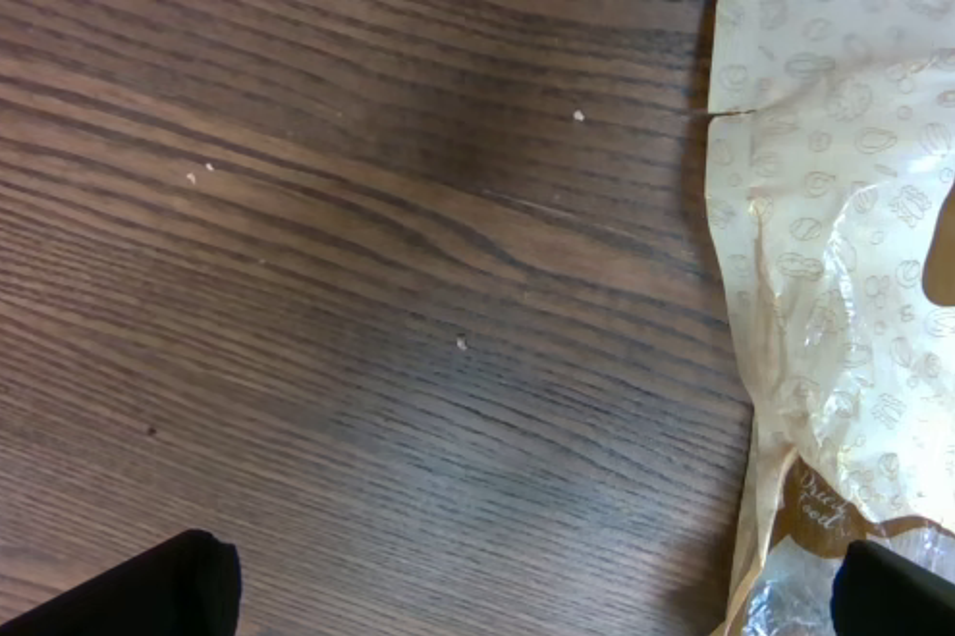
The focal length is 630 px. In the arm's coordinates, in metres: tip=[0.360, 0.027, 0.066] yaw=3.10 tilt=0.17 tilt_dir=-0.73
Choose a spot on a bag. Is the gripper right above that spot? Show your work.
Bag: at (913, 290)
Going straight down, the gripper lands at: (563, 381)
Offset right in the picture: about 0.068 m
Offset up in the picture: about 0.035 m
Picture right, in the arm's axes = (cos(yaw), sin(yaw)) = (cos(3.10), sin(3.10)) = (-0.999, 0.042)
Picture up, in the arm's axes = (-sin(yaw), cos(yaw)) = (-0.042, -0.999)
Move = offset right * picture right + offset up * picture up = 0.068 * (-0.999, 0.042) + 0.035 * (-0.042, -0.999) = (-0.069, -0.032) m
Goal = tip + move = (0.360, 0.027) + (-0.069, -0.032) = (0.291, -0.005) m
Distance to move = sqrt((-0.069)^2 + (-0.032)^2) = 0.076 m
Lined up (within 0.02 m)? 0.076 >= 0.02, so no
